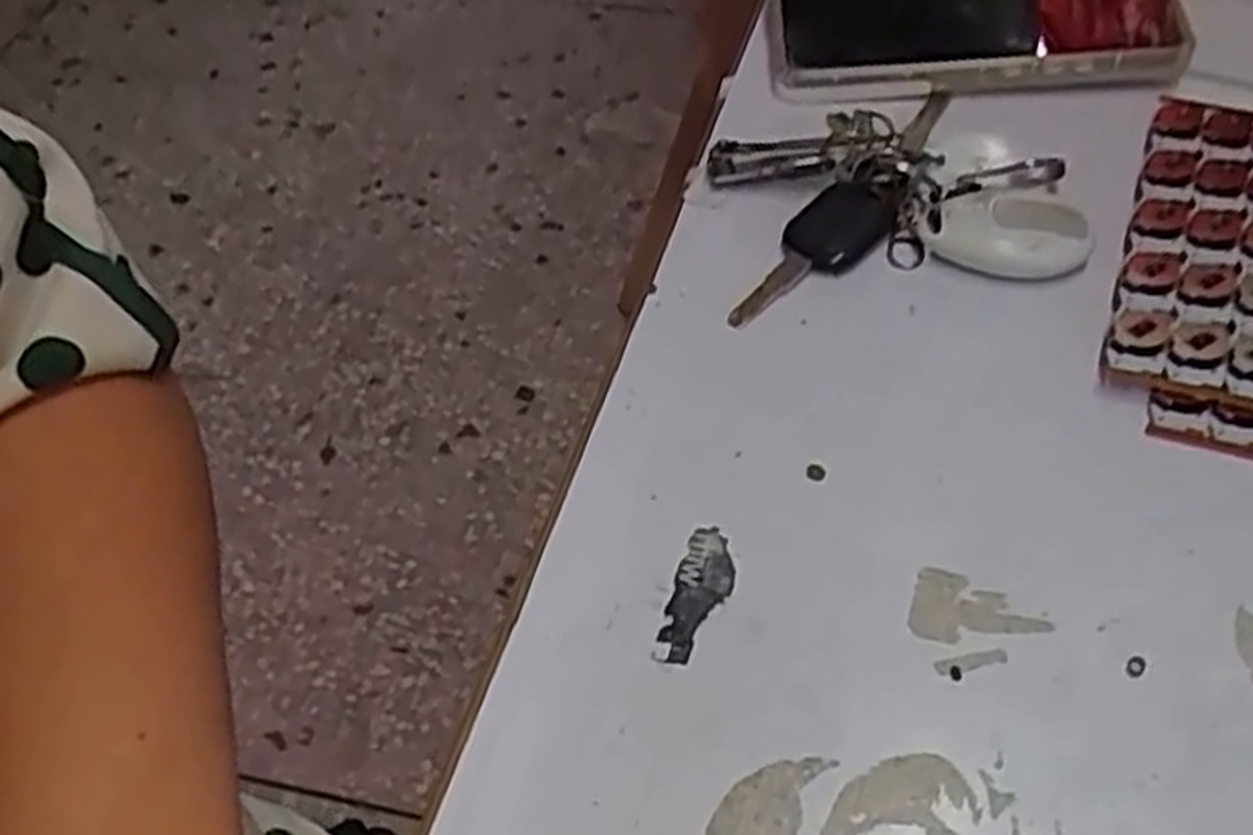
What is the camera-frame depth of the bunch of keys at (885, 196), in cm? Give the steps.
Opposite edges: (729, 324), (1063, 161)
Physical size across the line of sight ~ 13.4 cm
Size in pixels = sqrt((1063 - 729)**2 + (324 - 161)**2) = 372 px
Focal length ~ 1110 px
Distance from the camera = focal length * physical size / size in pixels = 1110 * 13.4 / 372 = 40.0 cm
